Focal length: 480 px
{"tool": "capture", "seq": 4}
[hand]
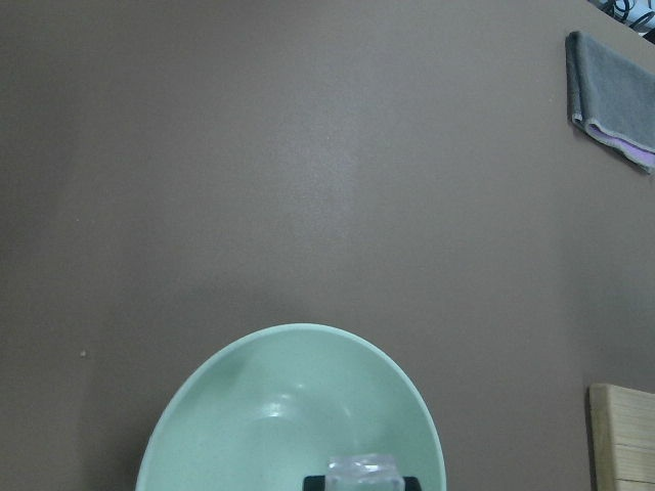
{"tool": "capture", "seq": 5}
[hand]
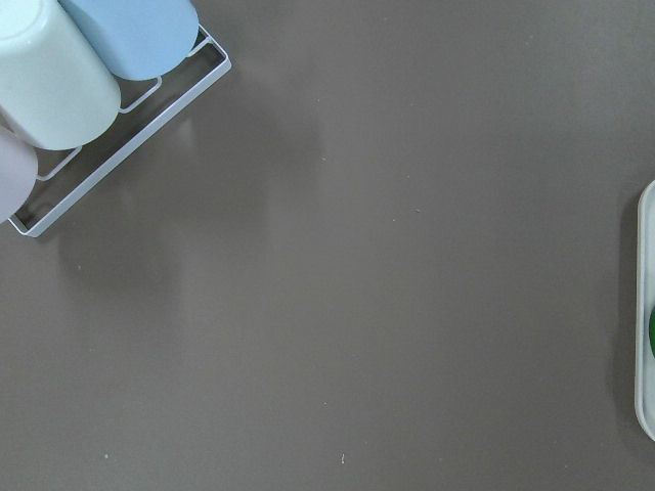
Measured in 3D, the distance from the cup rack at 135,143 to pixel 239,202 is 10.2 centimetres.
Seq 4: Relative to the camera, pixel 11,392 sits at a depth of 20.9 centimetres.
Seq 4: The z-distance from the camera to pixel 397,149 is 34.7 centimetres.
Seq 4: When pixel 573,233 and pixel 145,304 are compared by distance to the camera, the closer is pixel 145,304.
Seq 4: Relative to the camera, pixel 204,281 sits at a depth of 26.0 centimetres.
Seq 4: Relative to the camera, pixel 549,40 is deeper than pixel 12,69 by 22.7 centimetres.
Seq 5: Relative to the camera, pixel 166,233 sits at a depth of 39.9 centimetres.
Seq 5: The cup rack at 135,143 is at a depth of 40.4 centimetres.
